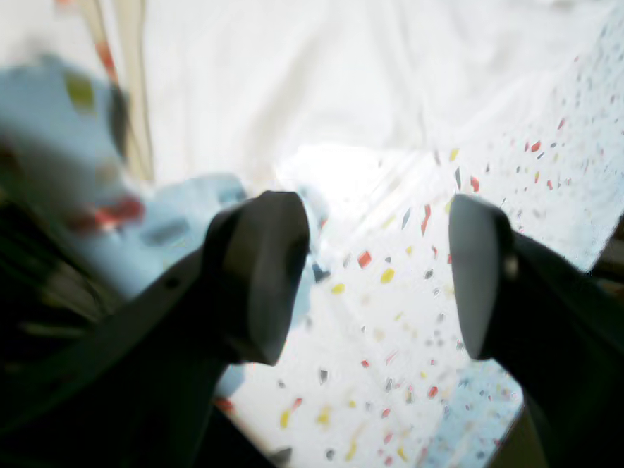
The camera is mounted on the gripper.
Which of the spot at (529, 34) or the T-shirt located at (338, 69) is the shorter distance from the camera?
T-shirt located at (338, 69)

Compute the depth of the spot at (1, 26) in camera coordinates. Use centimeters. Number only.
11.1

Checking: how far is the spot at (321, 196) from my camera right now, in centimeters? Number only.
18.6

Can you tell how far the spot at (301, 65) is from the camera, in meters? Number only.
0.163

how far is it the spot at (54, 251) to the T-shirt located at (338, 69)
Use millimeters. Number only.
128

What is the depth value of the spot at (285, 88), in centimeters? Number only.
16.1

